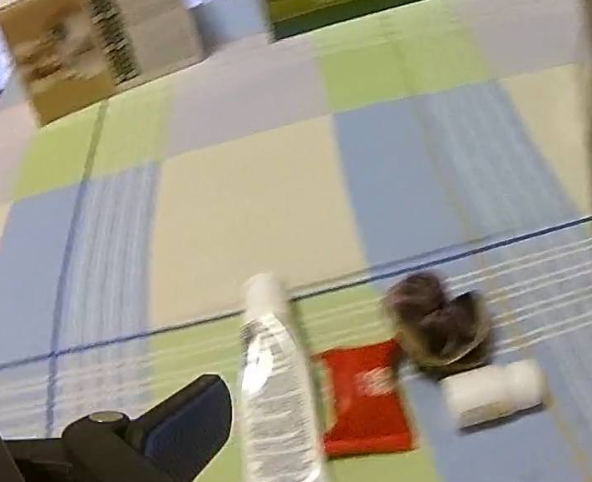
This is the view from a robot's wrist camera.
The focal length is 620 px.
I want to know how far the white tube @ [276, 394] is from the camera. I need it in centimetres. Estimated at 33.1 centimetres.
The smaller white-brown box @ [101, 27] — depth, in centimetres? 54.3 centimetres.
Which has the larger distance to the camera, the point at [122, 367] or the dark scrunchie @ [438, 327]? The point at [122, 367] is the farther one.
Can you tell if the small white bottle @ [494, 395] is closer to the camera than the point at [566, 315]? yes
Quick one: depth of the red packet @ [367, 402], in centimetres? Maybe 30.7 centimetres.
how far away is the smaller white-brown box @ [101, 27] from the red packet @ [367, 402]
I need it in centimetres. Close to 42.7 centimetres.
